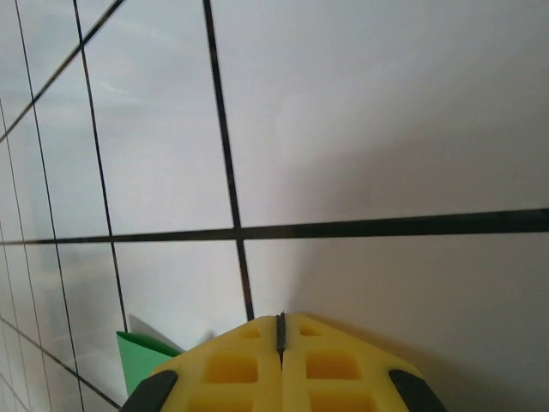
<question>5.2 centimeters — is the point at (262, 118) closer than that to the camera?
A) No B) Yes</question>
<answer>A</answer>
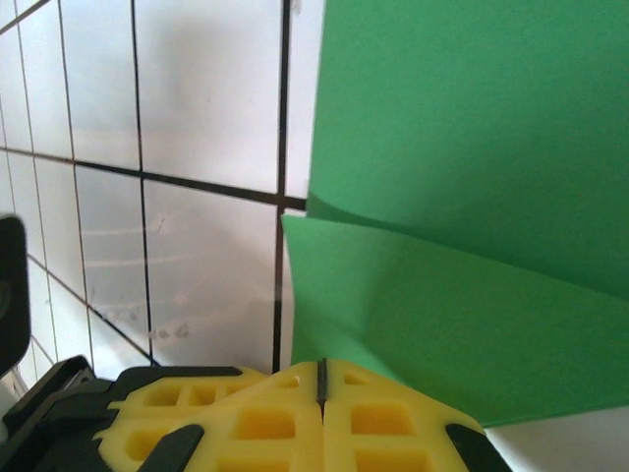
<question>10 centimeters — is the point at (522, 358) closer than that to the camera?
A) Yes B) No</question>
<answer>A</answer>
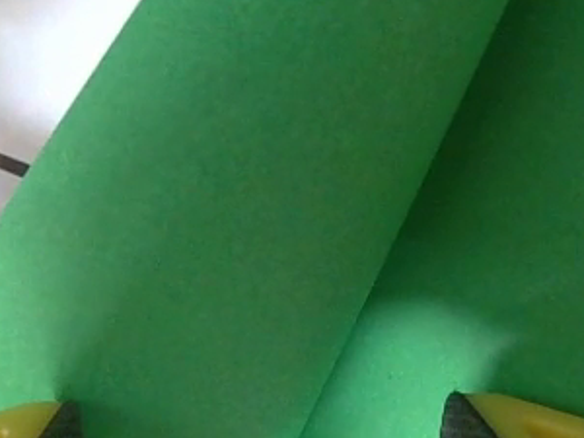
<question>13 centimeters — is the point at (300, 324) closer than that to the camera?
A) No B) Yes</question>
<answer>B</answer>
